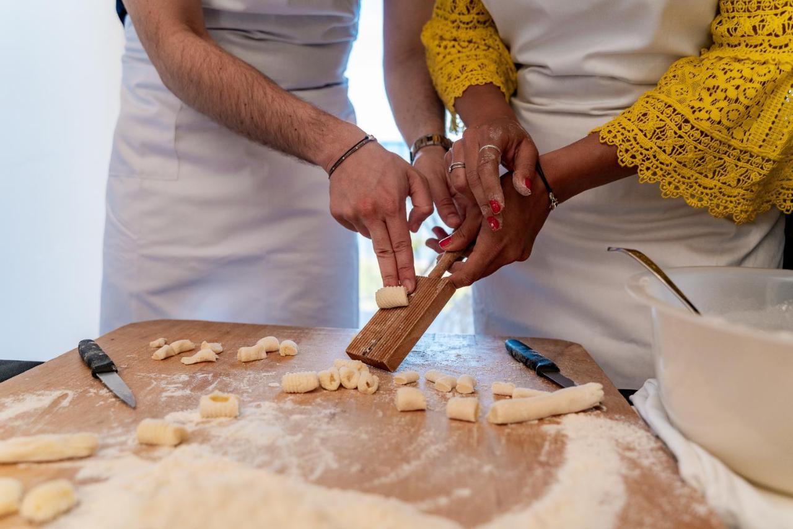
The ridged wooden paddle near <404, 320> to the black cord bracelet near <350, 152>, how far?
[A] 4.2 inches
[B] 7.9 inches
B

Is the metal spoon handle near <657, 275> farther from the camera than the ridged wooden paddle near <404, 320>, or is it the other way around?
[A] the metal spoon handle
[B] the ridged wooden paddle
B

